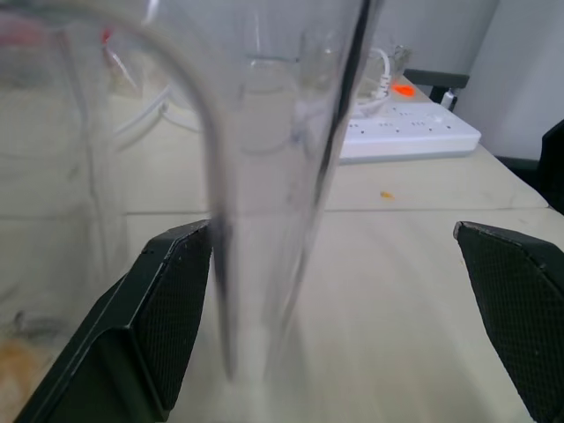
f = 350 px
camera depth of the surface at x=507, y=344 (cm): 7.6
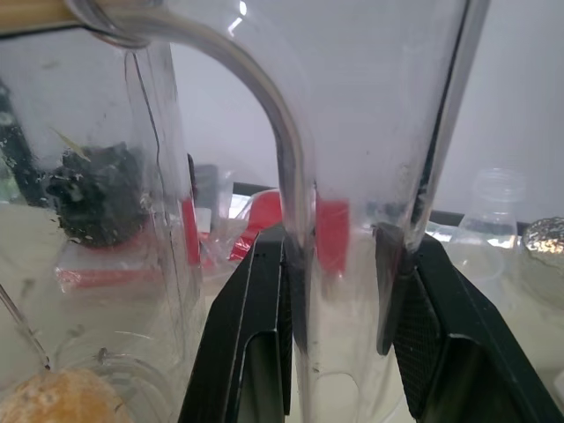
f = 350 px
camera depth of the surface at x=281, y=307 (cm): 6.4
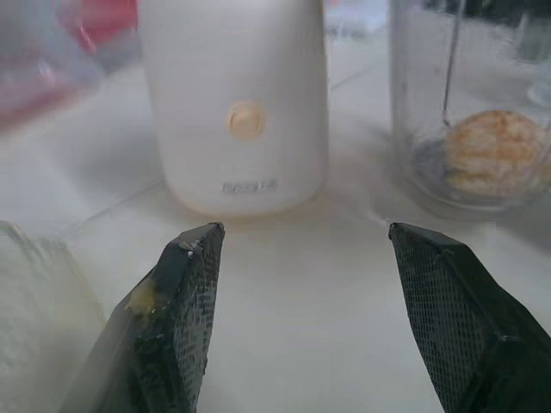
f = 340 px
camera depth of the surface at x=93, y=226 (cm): 24.8
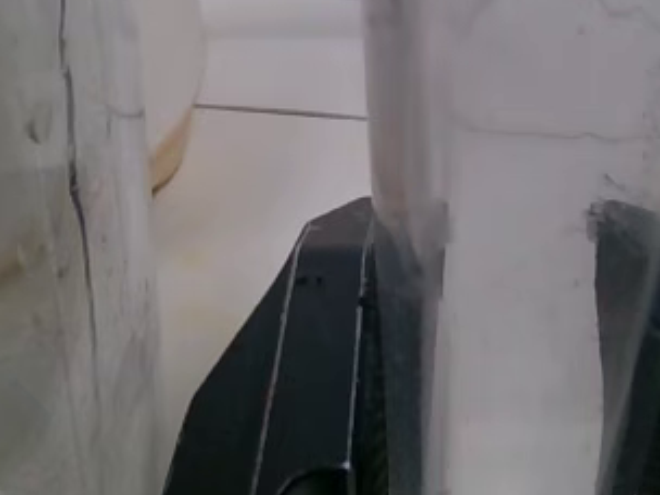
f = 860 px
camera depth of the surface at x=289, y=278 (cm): 7.4
